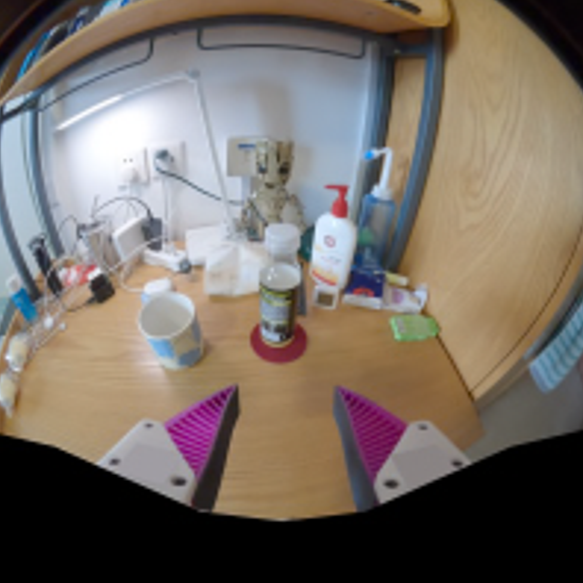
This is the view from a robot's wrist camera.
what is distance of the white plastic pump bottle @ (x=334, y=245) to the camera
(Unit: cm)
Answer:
~42.4 centimetres
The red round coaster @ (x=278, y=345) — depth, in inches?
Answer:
~14.9 inches
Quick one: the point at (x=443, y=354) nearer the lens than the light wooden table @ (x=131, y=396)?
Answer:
no
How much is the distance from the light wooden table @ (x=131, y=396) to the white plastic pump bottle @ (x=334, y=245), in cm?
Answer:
~40.1 centimetres
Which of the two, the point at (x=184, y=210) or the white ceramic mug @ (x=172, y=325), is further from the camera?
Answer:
the point at (x=184, y=210)
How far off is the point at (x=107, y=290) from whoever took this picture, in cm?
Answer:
~42.1 centimetres
